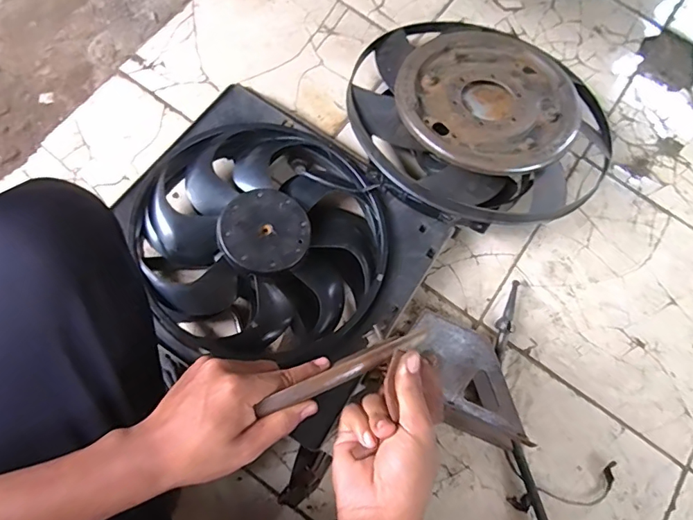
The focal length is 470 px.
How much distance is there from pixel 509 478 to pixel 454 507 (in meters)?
0.10

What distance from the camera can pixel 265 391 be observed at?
1.231 feet

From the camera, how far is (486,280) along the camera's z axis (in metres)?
0.82

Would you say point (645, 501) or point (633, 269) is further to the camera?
point (633, 269)

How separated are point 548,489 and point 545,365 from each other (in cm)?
18.8

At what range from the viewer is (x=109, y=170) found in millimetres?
809

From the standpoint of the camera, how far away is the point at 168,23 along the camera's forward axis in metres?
0.88

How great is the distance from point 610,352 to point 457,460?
0.32 m

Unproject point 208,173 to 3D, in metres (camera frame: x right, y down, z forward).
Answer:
(-0.215, -0.134, 0.729)

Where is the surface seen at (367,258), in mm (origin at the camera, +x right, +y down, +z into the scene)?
(34, -2, 748)

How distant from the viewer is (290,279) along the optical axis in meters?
0.73

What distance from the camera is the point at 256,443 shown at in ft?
1.18

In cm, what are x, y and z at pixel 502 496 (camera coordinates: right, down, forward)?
(23.9, 36.4, 72.0)

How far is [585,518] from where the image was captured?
0.72 meters

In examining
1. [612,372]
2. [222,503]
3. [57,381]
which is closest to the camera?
[57,381]

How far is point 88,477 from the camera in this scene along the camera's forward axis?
0.33 meters

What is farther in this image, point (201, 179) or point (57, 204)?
point (201, 179)

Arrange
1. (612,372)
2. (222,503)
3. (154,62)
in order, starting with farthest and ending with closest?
(154,62), (612,372), (222,503)

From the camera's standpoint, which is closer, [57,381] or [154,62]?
[57,381]

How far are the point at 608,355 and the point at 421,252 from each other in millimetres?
364

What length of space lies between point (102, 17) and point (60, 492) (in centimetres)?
87.7

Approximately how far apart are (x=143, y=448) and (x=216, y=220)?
409 millimetres

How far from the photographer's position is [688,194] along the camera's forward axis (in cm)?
86.6
